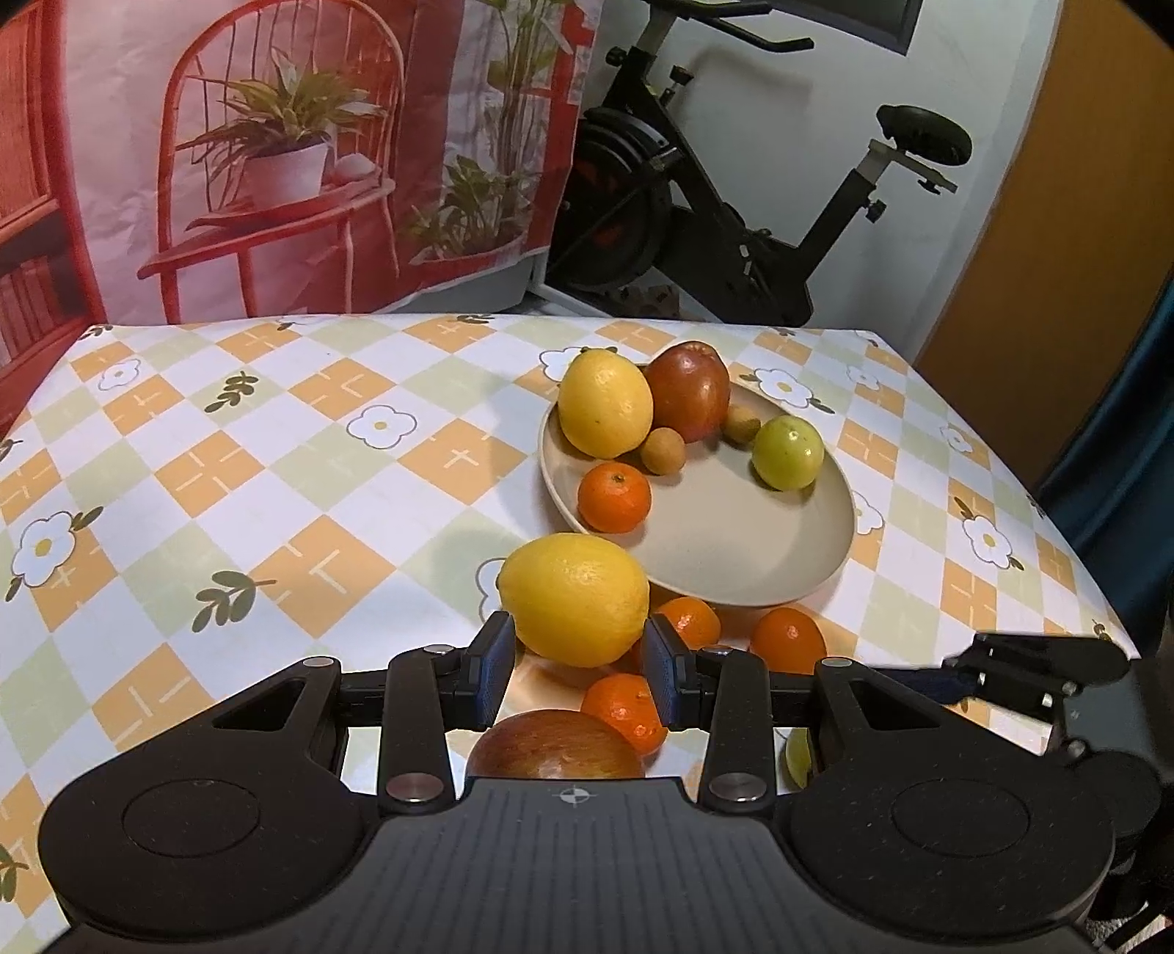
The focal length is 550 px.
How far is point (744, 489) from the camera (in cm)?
33.6
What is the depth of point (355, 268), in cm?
83.6
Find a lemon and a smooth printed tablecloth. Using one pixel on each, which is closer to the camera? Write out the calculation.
Lemon: pixel (577, 599), depth ≈ 20.9 cm
Smooth printed tablecloth: pixel (243, 470), depth ≈ 28.1 cm
Comparison: 20.9 < 28.1
Answer: lemon
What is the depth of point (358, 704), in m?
0.09
